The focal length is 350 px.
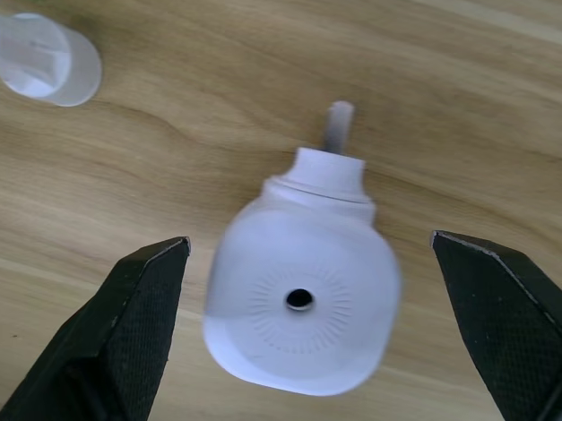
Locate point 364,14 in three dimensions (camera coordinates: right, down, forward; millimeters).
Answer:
(29, -69, 122)

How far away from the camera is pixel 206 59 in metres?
0.126

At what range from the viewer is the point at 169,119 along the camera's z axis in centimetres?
13.1

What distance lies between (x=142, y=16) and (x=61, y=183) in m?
0.071

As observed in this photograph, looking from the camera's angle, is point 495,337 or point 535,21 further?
point 535,21

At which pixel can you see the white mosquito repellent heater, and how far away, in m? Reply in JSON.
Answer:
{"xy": [305, 296], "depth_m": 0.096}

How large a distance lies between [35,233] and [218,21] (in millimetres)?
111

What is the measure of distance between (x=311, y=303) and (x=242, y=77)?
8.3 centimetres

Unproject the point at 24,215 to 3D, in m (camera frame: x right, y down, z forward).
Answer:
(-0.104, 0.002, 0.141)

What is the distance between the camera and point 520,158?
130 mm

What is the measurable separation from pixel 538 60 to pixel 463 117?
0.106ft

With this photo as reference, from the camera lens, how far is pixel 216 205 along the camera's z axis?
137mm

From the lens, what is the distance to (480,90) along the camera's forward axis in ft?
0.413

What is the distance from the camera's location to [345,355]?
0.310 ft

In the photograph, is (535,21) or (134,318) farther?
(535,21)

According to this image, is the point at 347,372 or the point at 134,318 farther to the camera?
the point at 347,372

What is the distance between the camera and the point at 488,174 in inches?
5.17

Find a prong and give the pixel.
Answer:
(338, 125)

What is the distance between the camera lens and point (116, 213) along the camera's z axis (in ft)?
0.457
